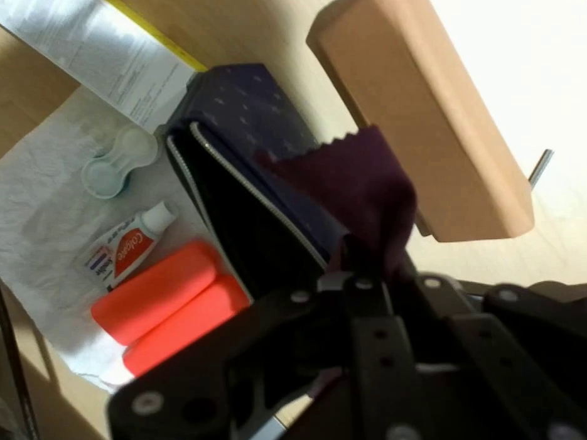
(1) Where along the depth axis is the Colgate tube seen at 129,245, counting from the camera?
Solution: 336 mm.
(2) How long would a straight line from the tan case seen at 422,113 to the pencil case seen at 239,124 be?
Solution: 108 mm.
(3) Taking 570 mm as the threshold, is the tan case seen at 422,113 beyond it from the camera?
Solution: No.
(4) Please report the distance between the lens and pixel 7,189.
Solution: 345 mm.
(5) Quick one: the pencil case seen at 239,124 nearer the lens than the yellow-edged box seen at 98,54?
Solution: Yes.
(6) Any idea how far the yellow-edged box seen at 98,54 is from the Colgate tube seen at 129,245?
Solution: 132 mm.
(7) Given 38 mm, is pixel 350,397 nearer the camera than that?
Solution: No.
(8) How far do you reckon pixel 459,59 is from pixel 173,241?
Solution: 235 mm.
